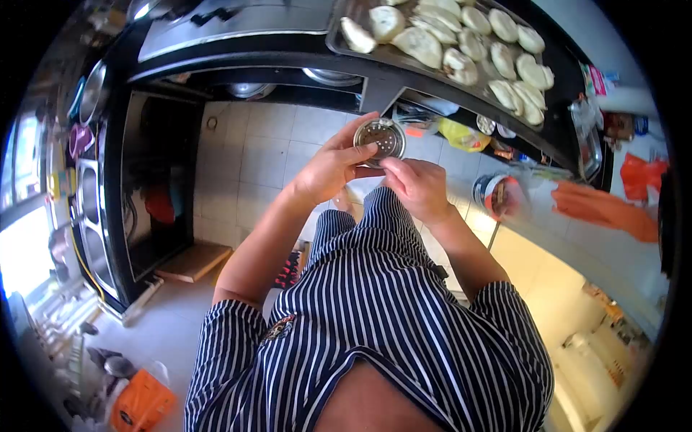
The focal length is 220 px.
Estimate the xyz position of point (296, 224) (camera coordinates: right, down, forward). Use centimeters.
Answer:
(-6.0, 0.1, 32.7)

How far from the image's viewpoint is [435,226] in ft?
1.089

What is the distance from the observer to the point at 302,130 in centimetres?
118.6

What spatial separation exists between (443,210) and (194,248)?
1.637m

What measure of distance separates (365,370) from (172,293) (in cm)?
126.8

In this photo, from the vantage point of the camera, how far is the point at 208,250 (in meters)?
1.419

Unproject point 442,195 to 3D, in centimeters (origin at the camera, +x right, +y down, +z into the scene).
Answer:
(16.8, -4.4, 32.2)

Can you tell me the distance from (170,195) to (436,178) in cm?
146.7

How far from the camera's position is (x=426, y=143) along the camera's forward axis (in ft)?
3.798

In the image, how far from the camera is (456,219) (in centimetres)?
32.5

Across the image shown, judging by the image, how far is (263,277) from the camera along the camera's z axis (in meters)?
0.320

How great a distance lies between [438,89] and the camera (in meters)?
0.494

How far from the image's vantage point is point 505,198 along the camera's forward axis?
104.3cm

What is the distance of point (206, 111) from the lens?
111.9 cm

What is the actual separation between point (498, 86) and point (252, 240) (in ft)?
2.094

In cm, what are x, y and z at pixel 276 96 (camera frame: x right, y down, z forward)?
(-33.1, -70.1, 104.3)

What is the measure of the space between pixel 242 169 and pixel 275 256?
114.2cm
